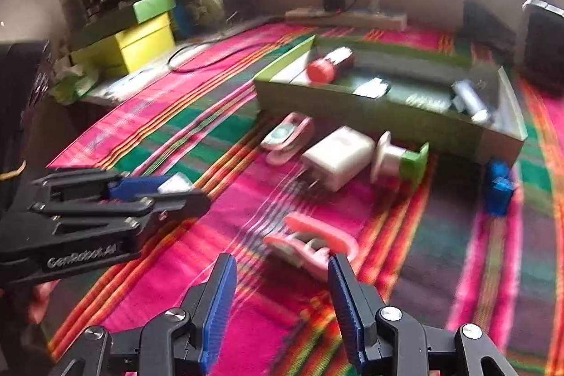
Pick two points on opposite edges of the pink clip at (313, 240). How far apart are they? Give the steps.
Real span ~ 2.7 cm
Edge pixels: (298, 267), (325, 223)
Span in the image = sqrt((325 - 298)**2 + (267 - 223)**2) = 52 px
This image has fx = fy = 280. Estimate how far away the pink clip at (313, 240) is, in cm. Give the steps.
Depth = focal length * real span / span in the image = 280 * 2.7 / 52 = 14.5 cm
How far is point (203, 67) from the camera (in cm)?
39.6
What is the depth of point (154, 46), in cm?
50.2
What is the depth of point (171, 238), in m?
0.176
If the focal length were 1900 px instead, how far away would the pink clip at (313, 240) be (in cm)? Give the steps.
Depth = focal length * real span / span in the image = 1900 * 2.7 / 52 = 98.7 cm
